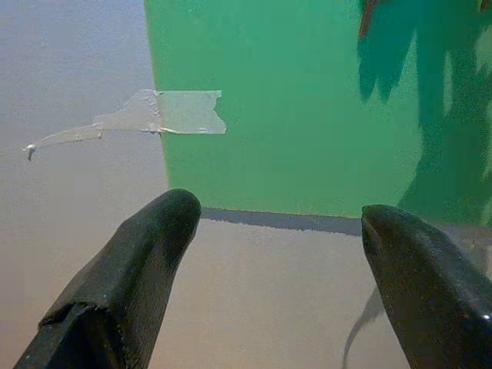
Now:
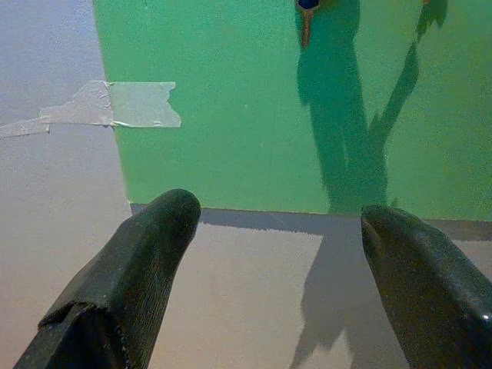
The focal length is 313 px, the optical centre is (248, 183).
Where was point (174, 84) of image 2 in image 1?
[220, 92]
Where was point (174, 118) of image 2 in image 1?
[219, 125]
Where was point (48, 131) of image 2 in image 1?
[99, 136]
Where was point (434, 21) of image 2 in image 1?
out of view
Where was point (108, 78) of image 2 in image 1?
[158, 87]
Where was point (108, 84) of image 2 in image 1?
[157, 93]
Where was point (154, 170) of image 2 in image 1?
[199, 175]
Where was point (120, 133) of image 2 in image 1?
[166, 139]
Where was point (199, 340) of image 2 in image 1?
[235, 342]
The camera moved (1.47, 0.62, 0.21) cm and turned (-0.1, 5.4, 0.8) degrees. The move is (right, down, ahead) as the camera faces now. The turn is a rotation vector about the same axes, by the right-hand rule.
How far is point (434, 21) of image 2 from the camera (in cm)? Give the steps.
In image 1: out of view, so can't triangulate
Depth by eye: about 24.9 cm
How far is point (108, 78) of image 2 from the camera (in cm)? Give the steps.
In image 1: (158, 87)
Lens distortion: small
Without the rotation = (158, 87) rotated by (0.1, -5.4, -0.8) degrees = (124, 85)
Parallax in x = 124 - 108 = 16 px
Pixels from centre = 124 - 248 = -124 px
Depth = (focal length * move right - pixels from centre * move ahead) / parallax = (313 * 1.47 - (-124) * 0.21) / 16 = (460.11 - (-26.04)) / 16 = 486.15 / 16 = 30.4 cm
